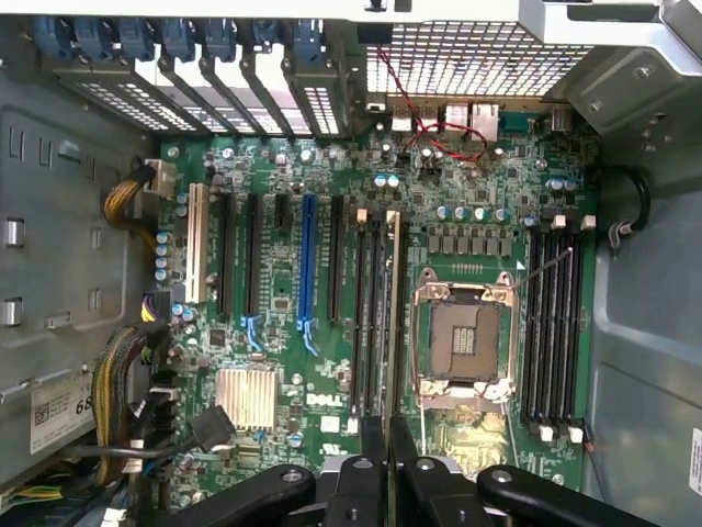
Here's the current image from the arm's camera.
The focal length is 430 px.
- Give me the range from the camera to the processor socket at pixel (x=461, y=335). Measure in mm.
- 315 millimeters
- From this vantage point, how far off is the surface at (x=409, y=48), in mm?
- 218 millimeters
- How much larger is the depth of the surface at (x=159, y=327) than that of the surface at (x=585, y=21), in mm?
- 90 millimeters
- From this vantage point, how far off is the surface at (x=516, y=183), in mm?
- 312 millimeters
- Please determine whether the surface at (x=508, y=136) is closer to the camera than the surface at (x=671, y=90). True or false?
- False
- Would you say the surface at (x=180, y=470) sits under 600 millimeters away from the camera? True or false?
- True
